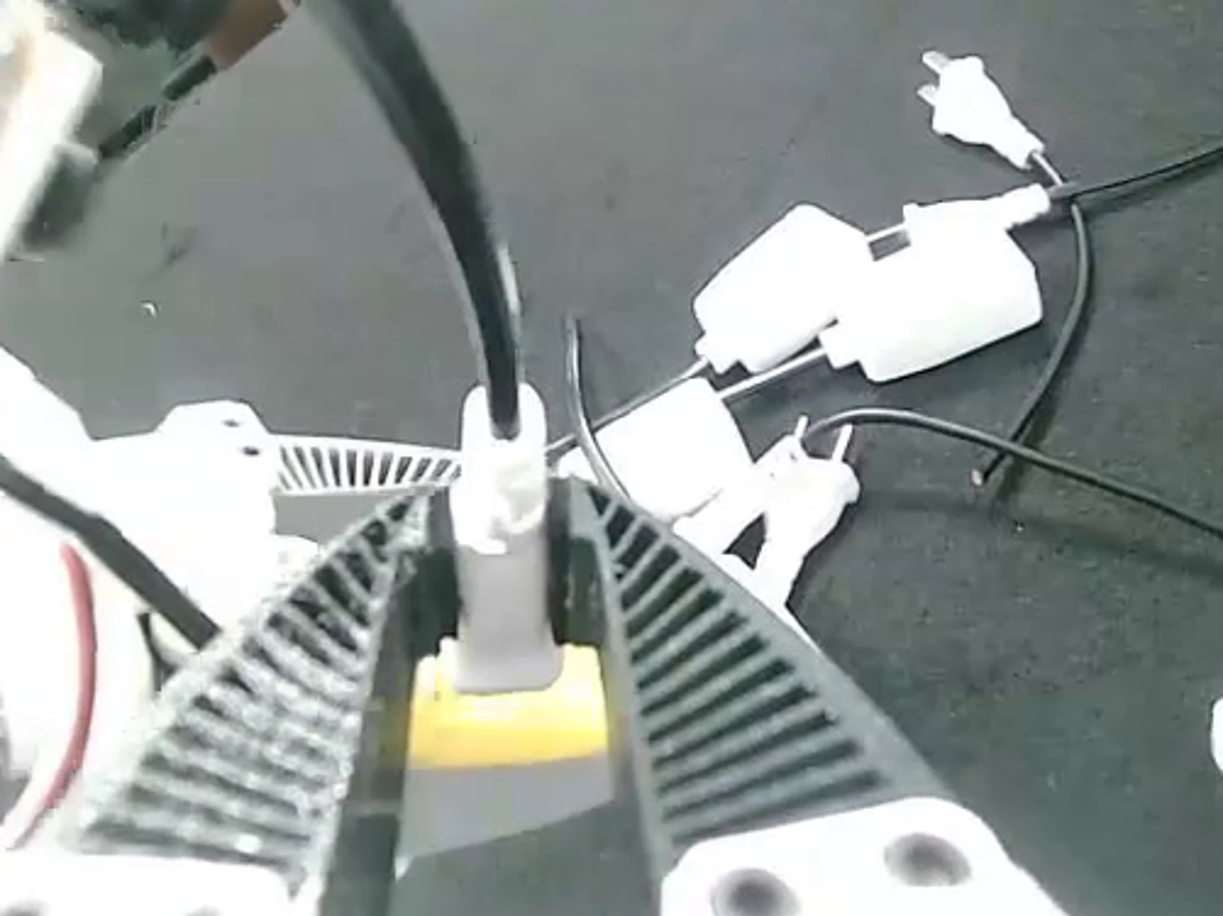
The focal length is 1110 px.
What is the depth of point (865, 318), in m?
0.306
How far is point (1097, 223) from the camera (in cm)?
31.6
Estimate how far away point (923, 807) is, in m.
0.080
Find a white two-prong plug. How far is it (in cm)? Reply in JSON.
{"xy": [499, 553], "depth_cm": 12.1}
